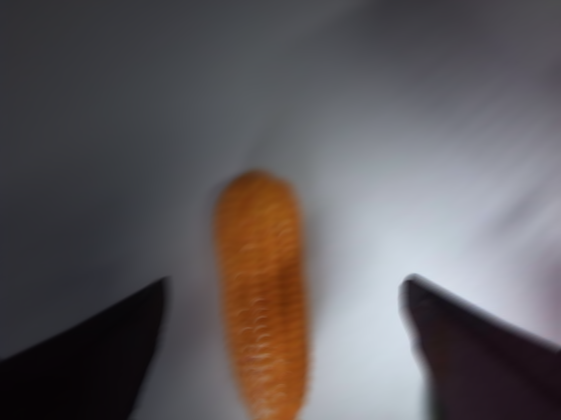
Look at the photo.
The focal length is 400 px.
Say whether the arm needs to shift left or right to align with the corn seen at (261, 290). Left, I think.
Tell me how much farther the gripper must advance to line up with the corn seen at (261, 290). Approx. 5.5 cm.
